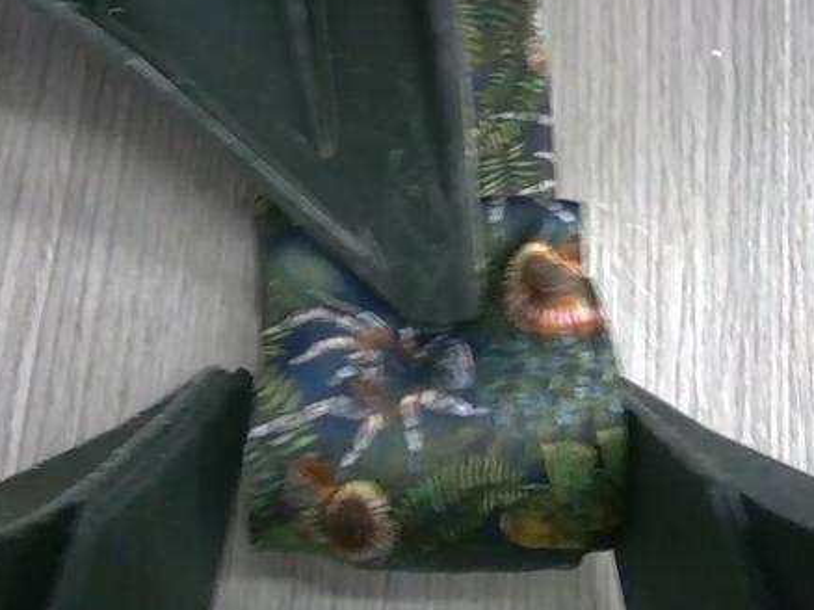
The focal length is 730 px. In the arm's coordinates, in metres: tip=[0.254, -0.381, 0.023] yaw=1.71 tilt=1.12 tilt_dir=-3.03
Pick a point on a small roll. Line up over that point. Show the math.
Small roll: at (463, 447)
Going straight down, the gripper lands at: (418, 390)
Gap right in the picture ≈ 0.006 m
Gap up in the picture ≈ -0.013 m
Picture right, in the arm's axes = (cos(yaw), sin(yaw)) = (cos(1.71), sin(1.71)) = (-0.139, 0.990)
Picture up, in the arm's axes = (-sin(yaw), cos(yaw)) = (-0.990, -0.139)
Move = gap right × picture right + gap up × picture up = 0.006 × (-0.139, 0.990) + (-0.013) × (-0.990, -0.139) = (0.012, 0.008) m
Target = tip + move = (0.254, -0.381) + (0.012, 0.008) = (0.266, -0.373) m
Length of the move = √(0.012² + 0.008²) = 0.014 m
Lined up to begin with (within 0.02 m)? 0.014 < 0.02, so yes
